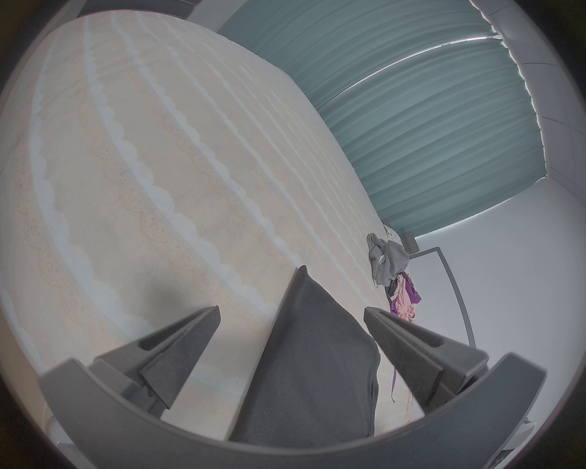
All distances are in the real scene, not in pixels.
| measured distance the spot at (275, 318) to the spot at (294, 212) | 153mm. |
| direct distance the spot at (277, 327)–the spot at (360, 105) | 1639mm. |
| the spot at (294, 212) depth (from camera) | 241mm. |
